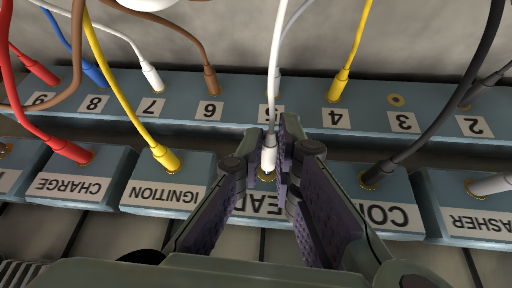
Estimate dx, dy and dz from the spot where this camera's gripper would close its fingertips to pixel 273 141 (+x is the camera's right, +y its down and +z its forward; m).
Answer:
(0.003, -0.006, 0.007)

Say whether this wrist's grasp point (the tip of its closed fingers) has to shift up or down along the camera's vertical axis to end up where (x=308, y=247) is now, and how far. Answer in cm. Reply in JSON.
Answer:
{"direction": "down", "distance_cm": 3.8}

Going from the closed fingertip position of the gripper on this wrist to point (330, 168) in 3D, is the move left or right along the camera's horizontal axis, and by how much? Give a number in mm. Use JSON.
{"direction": "right", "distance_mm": 55}

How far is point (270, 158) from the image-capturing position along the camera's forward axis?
0.14 meters

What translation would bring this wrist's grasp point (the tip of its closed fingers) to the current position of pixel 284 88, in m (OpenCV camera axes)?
(0.022, -0.065, 0.078)

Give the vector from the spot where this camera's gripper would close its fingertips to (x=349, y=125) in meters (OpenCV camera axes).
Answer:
(0.081, -0.022, 0.053)

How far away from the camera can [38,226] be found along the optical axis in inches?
6.91

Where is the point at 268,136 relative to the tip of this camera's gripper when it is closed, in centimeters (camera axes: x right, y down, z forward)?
(0.0, -0.9, 0.5)

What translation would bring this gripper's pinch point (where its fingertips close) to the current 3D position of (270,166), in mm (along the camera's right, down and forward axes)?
(2, 14, 21)

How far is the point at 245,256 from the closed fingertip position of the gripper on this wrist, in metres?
0.10

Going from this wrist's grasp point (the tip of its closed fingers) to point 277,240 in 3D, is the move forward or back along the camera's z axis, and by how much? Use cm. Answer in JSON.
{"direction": "forward", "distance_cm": 3.5}

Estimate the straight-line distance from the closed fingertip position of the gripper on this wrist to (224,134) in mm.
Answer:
87

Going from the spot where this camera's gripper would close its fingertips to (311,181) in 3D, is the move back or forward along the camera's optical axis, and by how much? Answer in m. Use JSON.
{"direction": "back", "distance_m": 0.056}

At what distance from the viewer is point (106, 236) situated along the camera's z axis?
17.0cm

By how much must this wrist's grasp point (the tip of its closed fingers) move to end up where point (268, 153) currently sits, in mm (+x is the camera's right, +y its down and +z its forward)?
(0, 3, 12)

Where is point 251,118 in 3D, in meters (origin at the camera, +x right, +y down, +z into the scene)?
(-0.005, -0.026, 0.190)

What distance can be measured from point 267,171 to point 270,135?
0.129 feet

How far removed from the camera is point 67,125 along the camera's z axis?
21.9 centimetres
